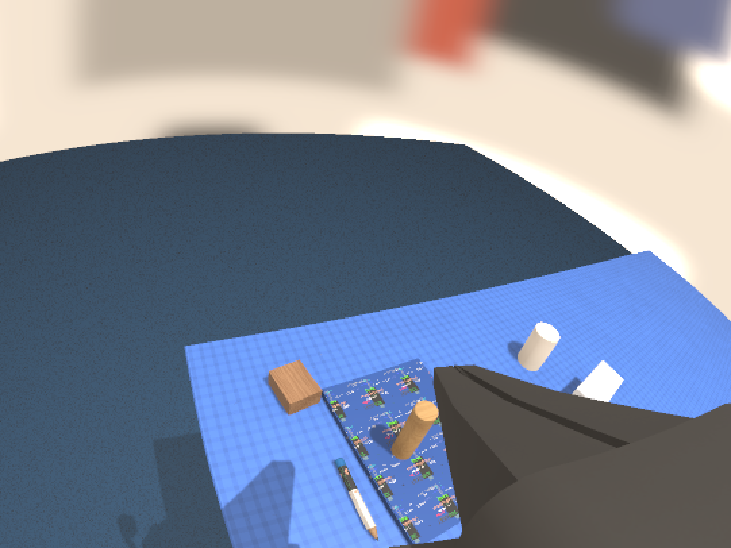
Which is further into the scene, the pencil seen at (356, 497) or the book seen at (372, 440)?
the book
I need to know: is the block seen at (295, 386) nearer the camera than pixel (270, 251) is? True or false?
true
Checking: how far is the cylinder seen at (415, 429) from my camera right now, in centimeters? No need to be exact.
31 centimetres
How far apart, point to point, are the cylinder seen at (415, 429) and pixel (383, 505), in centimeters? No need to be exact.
9 centimetres
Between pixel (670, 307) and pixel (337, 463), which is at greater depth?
pixel (670, 307)
